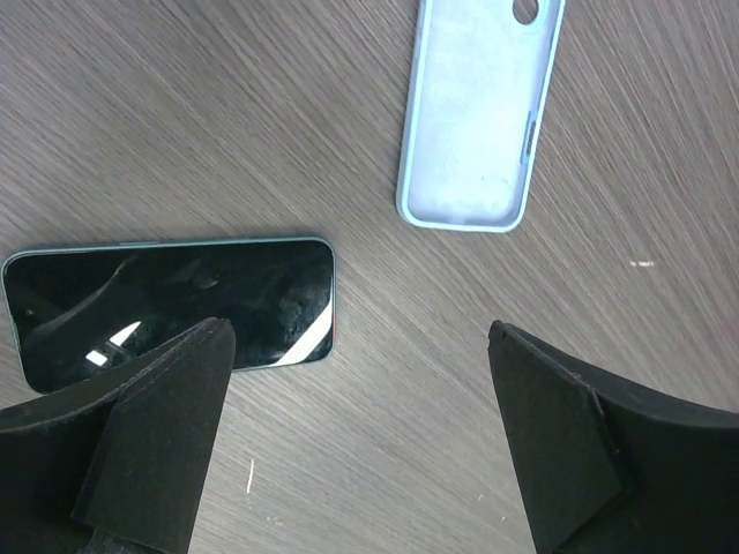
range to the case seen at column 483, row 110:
10 inches
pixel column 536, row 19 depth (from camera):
9 inches
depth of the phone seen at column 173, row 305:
9 inches
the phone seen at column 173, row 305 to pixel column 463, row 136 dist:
7 inches
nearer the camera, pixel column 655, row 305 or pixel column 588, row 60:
pixel column 588, row 60
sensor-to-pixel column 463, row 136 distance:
10 inches
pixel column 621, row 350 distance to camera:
13 inches
